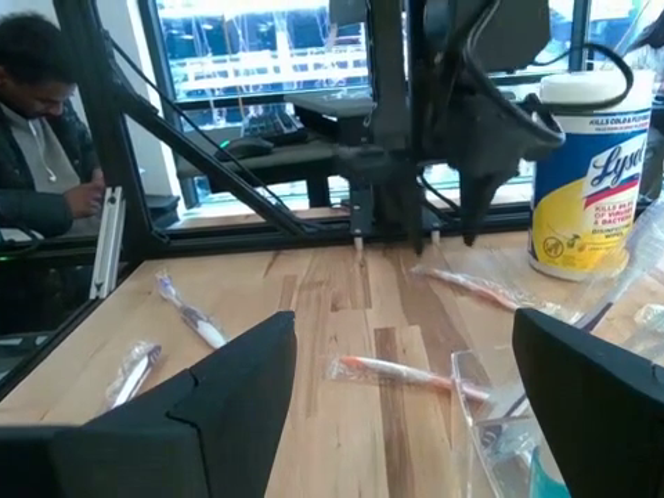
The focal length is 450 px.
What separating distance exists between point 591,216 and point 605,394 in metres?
0.437

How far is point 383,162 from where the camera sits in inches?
13.43

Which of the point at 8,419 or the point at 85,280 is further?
the point at 85,280

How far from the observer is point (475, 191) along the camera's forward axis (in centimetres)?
38.1

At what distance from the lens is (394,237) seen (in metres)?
0.630

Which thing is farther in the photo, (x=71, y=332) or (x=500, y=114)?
(x=71, y=332)

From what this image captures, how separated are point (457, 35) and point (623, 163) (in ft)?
0.879

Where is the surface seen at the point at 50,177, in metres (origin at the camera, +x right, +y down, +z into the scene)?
(-0.757, -0.192, 1.271)

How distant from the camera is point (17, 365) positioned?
1.459ft

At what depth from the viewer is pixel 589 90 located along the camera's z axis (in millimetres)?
404

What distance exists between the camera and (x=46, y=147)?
127.5 centimetres

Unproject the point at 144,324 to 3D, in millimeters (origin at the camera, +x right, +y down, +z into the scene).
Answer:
(-198, 80, 494)

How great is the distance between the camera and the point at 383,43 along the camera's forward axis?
1.719ft

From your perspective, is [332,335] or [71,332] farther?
[71,332]

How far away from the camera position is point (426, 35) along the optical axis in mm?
307

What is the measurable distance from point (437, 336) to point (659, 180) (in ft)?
9.450

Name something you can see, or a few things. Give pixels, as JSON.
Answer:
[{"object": "person", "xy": [14, 112]}]

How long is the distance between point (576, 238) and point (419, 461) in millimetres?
301
